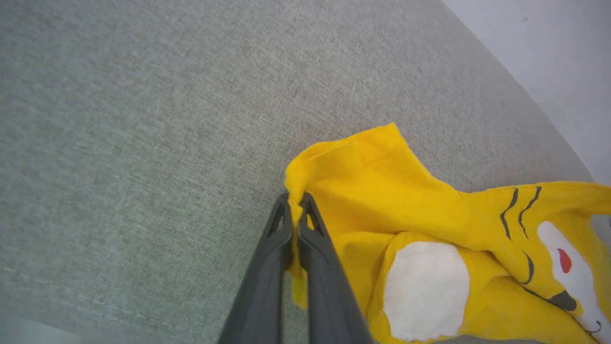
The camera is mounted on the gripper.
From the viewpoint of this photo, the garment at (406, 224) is 13 cm away.
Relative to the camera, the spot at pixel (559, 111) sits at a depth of 55 cm.
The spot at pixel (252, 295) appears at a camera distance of 6 cm.
